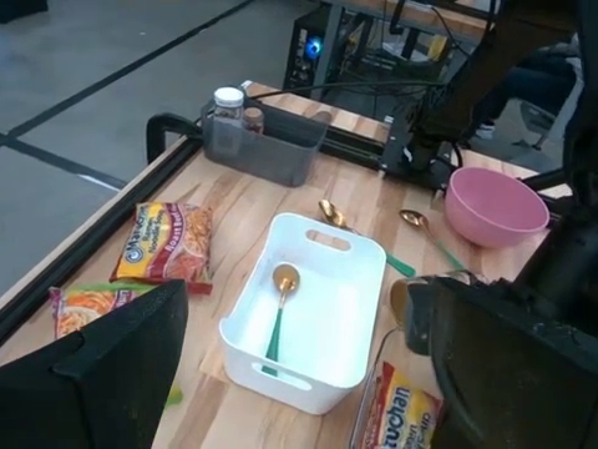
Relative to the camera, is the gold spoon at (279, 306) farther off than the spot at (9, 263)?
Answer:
No.
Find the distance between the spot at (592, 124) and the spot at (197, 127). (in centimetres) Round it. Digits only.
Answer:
56
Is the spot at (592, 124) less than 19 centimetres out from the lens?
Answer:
No.
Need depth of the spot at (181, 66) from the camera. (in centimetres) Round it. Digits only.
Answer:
293
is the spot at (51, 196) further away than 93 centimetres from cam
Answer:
Yes.
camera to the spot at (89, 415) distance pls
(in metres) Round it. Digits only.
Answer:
0.06
